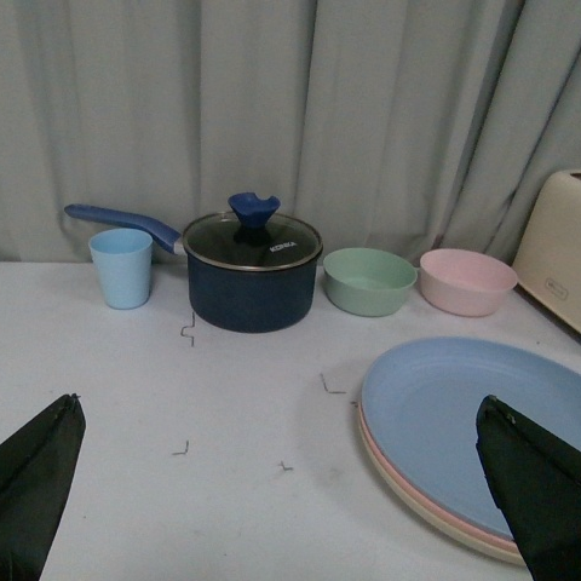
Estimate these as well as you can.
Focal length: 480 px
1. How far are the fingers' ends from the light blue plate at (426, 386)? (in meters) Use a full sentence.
Measured at the fingertips, my distance to the light blue plate is 0.423 metres.
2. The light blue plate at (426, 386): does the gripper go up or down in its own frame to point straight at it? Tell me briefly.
It's down in the gripper's frame.
